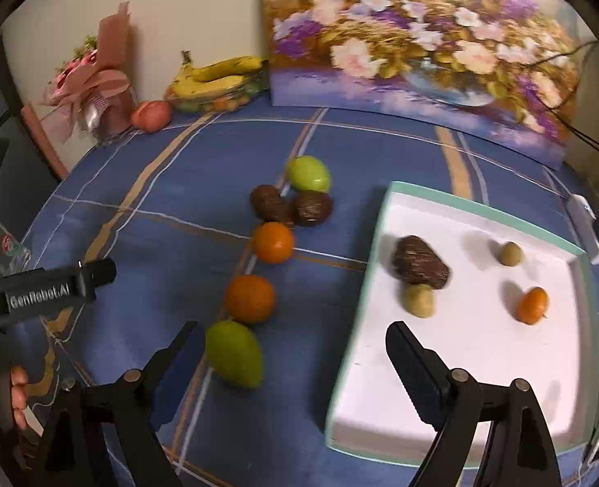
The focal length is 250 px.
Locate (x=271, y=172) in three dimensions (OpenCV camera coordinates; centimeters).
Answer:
(-3.2, -8.4, 28.6)

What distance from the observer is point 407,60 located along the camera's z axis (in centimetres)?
28.2

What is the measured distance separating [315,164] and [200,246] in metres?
0.141

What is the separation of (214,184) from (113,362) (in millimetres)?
229

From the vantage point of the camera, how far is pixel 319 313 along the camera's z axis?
18.7 centimetres

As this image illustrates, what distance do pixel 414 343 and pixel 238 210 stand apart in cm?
21.7

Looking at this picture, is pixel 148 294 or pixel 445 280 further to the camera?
pixel 148 294

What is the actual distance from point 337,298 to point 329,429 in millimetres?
102

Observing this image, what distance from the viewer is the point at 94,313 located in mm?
197

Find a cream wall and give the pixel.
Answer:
(197,13)

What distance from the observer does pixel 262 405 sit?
14.8 centimetres

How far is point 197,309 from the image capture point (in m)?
0.196

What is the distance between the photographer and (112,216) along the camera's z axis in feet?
0.927

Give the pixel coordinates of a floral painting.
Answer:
(417, 45)

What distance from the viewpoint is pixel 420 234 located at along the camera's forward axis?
21.7 cm

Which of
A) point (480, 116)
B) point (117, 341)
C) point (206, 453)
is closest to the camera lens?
point (206, 453)

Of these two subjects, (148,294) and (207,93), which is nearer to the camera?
(148,294)

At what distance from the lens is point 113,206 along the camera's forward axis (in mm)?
295

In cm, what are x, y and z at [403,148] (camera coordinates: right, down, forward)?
(13.7, -12.6, 29.3)
